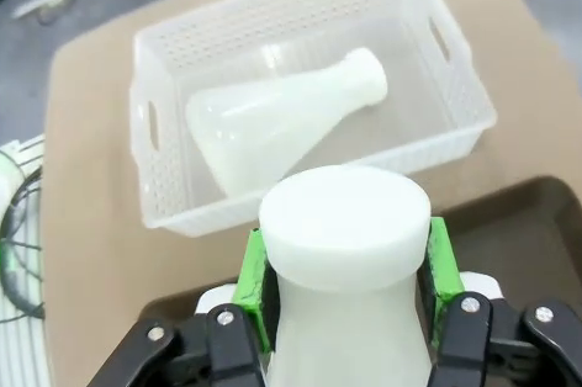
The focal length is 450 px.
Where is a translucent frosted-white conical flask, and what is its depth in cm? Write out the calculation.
Location: (281, 133)
Opposite edges: (200, 152), (376, 104)
Size in pixels = sqrt((376 - 200)^2 + (152 - 104)^2) = 182 px
Actual size ≈ 18.6 cm
Depth = focal length * actual size / size in pixels = 450 * 18.6 / 182 = 46.0 cm
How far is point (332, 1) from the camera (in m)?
0.485
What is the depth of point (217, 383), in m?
0.080
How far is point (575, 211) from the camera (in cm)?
35.5
